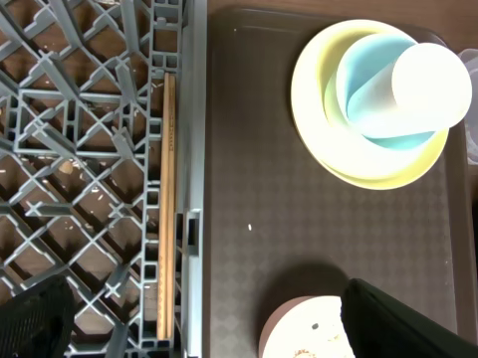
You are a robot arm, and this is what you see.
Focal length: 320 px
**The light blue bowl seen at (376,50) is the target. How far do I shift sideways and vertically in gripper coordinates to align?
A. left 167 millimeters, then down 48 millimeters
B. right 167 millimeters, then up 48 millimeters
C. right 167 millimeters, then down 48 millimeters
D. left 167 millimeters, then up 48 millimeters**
B

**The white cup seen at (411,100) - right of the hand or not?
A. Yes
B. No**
A

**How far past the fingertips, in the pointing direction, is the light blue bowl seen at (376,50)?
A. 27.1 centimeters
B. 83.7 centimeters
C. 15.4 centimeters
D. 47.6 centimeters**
A

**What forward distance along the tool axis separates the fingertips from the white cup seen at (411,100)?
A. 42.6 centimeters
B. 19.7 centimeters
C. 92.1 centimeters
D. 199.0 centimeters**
B

